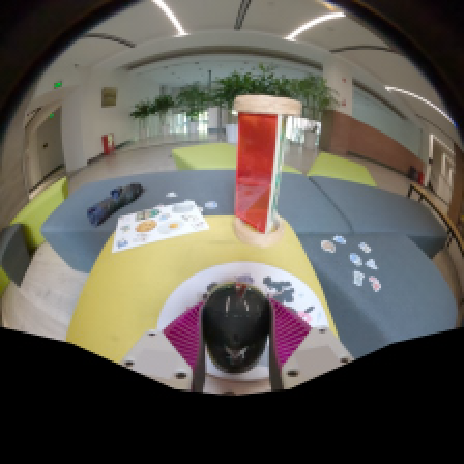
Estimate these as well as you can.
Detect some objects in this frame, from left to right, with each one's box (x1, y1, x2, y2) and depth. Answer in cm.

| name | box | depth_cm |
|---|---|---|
| red fire extinguisher box | [102, 133, 114, 155] | 369.9 |
| white sticker sheet | [112, 201, 209, 253] | 38.8 |
| green potted plant | [130, 99, 151, 139] | 463.8 |
| green potted plant | [153, 95, 176, 135] | 466.2 |
| white round plate | [157, 261, 329, 381] | 26.1 |
| lime green ottoman | [172, 143, 300, 174] | 103.7 |
| green potted plant | [176, 83, 209, 133] | 466.4 |
| green potted plant | [292, 75, 340, 147] | 289.5 |
| lime green ottoman | [307, 151, 377, 186] | 106.0 |
| small sticker | [321, 240, 336, 253] | 40.4 |
| small sticker | [350, 253, 363, 267] | 36.3 |
| small sticker | [354, 271, 365, 286] | 31.9 |
| small sticker | [365, 259, 379, 269] | 34.2 |

